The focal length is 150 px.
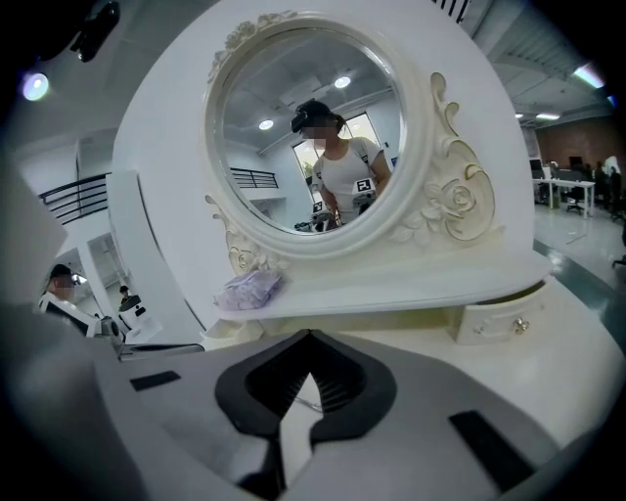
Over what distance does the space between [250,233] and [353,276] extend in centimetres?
26.5

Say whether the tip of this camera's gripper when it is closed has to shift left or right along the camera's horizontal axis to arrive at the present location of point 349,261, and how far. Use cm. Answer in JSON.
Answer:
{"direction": "right", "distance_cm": 8.4}

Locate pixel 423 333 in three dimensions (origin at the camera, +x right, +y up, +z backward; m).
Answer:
(0.186, -0.128, -0.199)

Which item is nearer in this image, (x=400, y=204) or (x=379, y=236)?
(x=400, y=204)

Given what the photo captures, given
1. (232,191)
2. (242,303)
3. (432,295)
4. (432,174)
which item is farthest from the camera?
(232,191)

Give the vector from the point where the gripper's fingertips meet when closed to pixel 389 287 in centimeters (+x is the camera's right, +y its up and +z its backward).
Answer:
(13.1, 0.4, -11.3)

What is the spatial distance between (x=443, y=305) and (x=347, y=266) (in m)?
0.193

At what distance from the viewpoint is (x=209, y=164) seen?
31.5 cm

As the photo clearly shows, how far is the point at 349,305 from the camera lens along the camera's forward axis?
0.214 m

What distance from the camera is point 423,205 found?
0.216 metres

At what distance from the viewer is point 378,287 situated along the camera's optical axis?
23.3cm

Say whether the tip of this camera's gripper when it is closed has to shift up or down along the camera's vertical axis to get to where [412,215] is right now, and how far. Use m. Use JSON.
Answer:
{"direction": "up", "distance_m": 0.126}

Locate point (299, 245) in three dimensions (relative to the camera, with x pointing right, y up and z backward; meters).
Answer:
(-0.028, 0.026, -0.316)

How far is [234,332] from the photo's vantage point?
1.243ft

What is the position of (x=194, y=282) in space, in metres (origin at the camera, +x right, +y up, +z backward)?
(-0.637, -0.136, -0.665)

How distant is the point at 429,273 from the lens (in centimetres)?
21.2

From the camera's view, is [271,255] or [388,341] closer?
[388,341]

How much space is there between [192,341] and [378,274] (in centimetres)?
130.9

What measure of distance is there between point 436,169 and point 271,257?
398 mm

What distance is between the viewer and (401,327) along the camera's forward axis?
0.231m

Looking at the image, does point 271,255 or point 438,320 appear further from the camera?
point 271,255

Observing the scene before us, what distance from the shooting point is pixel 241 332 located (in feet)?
0.933

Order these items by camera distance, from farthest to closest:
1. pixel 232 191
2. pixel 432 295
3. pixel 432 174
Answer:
pixel 232 191, pixel 432 174, pixel 432 295

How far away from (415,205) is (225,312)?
0.491 metres

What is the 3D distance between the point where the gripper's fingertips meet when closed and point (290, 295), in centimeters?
22.5

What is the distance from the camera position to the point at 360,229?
0.854 feet

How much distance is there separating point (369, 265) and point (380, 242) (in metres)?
0.054
